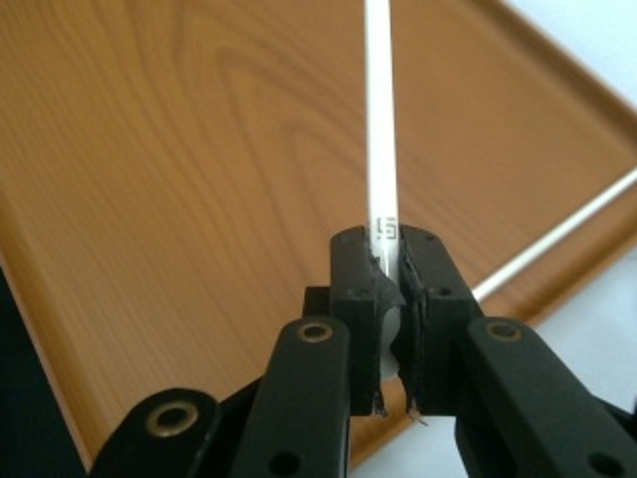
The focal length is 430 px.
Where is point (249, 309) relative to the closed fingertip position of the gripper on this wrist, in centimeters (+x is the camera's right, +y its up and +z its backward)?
(-4.5, -2.4, -7.6)

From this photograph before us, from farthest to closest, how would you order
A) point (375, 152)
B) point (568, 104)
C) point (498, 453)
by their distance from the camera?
point (568, 104) → point (375, 152) → point (498, 453)

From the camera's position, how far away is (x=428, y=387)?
7.7 centimetres

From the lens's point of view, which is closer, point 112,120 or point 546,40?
point 546,40

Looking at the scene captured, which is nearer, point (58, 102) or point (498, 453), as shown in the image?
point (498, 453)

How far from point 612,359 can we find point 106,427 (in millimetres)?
205

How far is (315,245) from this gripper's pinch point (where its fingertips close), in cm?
8.2

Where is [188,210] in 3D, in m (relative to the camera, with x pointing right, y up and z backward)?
(-0.061, 0.014, -0.208)

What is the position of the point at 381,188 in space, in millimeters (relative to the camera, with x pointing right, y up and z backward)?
(15, 12, -99)

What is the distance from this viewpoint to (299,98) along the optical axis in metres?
0.218

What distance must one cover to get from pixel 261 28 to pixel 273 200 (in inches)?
4.02

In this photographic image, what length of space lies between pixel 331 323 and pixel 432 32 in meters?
0.198

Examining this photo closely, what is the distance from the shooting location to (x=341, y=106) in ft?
0.696

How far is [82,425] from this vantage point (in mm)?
180

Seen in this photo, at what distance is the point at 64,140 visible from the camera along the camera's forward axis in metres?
0.233

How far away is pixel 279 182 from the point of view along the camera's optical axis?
0.204 metres

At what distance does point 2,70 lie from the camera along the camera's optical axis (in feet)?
0.842

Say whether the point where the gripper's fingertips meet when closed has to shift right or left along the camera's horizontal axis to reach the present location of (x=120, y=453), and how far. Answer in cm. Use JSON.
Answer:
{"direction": "left", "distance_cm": 3.9}

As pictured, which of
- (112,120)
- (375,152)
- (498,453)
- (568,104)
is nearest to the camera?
(498,453)

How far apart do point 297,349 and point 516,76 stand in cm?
19.4

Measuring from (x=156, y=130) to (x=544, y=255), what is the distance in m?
0.194

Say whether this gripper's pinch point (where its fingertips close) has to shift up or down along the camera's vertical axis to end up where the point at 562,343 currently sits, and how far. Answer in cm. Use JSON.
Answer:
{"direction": "down", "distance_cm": 3.5}

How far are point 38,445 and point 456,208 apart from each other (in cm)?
23.1

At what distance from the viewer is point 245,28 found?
0.779 ft

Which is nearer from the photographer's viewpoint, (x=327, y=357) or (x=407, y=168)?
(x=327, y=357)

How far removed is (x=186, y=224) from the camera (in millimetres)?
206

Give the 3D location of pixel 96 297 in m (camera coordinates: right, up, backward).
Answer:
(-0.100, -0.027, -0.202)
